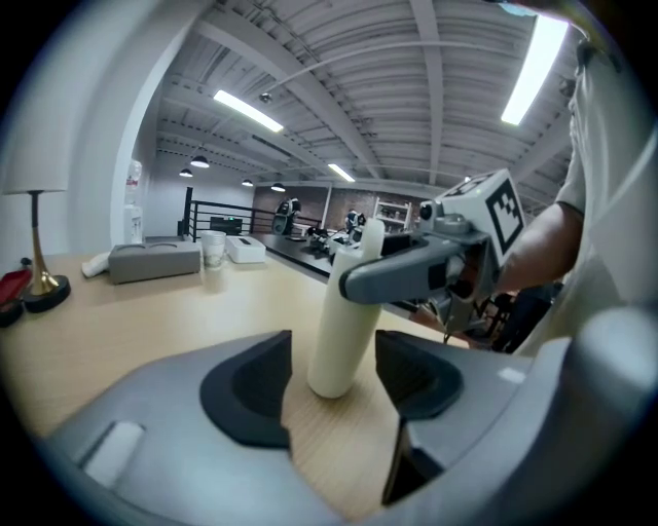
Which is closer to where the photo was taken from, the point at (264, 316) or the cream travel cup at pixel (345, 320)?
That's the cream travel cup at pixel (345, 320).

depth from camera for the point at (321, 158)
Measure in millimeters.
Around 4090mm.

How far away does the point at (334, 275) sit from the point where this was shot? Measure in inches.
5.1in.

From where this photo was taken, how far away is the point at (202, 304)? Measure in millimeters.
246mm from the camera.

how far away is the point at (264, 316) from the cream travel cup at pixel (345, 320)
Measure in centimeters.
I get 21.3cm.

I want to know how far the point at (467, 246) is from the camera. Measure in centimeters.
Depth: 9.8cm.

